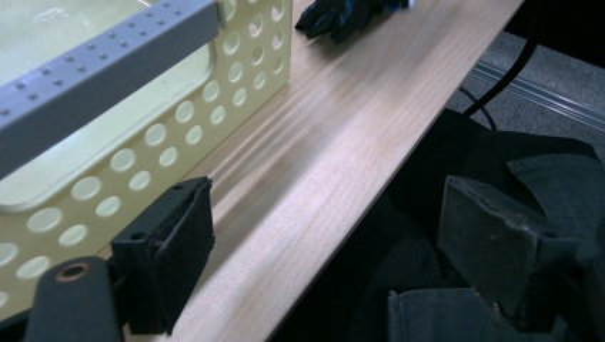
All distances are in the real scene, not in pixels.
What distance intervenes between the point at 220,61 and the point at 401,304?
0.517 ft

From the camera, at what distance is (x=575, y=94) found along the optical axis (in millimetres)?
1209

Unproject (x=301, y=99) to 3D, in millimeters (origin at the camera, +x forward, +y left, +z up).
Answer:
(184, 1, 43)

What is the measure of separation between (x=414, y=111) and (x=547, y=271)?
13.3cm

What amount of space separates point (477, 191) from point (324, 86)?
5.06 inches

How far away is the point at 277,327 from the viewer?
0.12 metres

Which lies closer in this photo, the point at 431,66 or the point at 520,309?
the point at 520,309

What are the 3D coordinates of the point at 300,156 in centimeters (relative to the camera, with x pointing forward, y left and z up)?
(16.2, 0.1, 0.8)

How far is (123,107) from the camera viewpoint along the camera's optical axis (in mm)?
176

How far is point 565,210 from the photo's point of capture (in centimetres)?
23.5

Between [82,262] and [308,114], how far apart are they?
13.4 centimetres

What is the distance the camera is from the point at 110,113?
0.17 metres

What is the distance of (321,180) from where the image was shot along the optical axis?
155mm

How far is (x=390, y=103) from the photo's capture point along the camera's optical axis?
0.603 feet

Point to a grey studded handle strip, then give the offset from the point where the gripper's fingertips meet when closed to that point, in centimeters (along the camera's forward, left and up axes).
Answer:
[107, 64], offset (-3.8, 5.7, 3.4)

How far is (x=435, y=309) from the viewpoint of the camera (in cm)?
17.7

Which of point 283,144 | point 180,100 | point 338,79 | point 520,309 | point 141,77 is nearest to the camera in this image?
point 520,309

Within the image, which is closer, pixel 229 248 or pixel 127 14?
pixel 229 248
